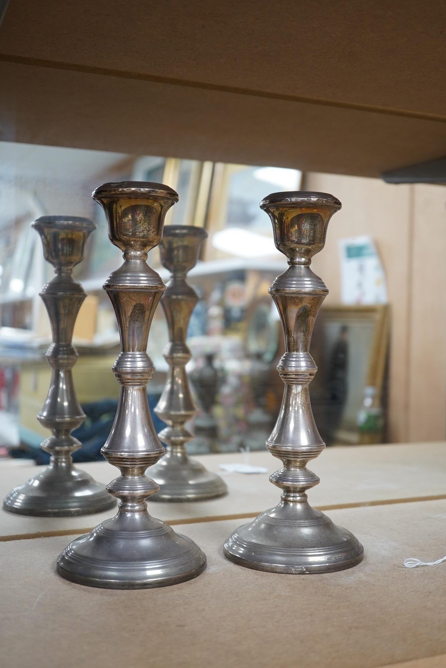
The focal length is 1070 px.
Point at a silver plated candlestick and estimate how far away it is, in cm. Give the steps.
Location: (131, 429)
Opposite edges: (131, 586), (138, 182)
Size in the image = √((138 - 131)² + (586 - 182)²) = 404 px
True size ≈ 22.5 cm
Depth = focal length · true size / size in the image = 1070 · 22.5 / 404 = 59.6 cm
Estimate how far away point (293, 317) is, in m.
0.62
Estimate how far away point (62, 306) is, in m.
0.73
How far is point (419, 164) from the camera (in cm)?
85.6
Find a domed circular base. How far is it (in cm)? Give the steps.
Location: (131, 555)
Opposite edges: (57, 559), (203, 554)
Size in the image = √((203 - 57)² + (559 - 554)²) = 146 px
True size ≈ 8.0 cm
Depth = focal length · true size / size in the image = 1070 · 8.0 / 146 = 58.6 cm
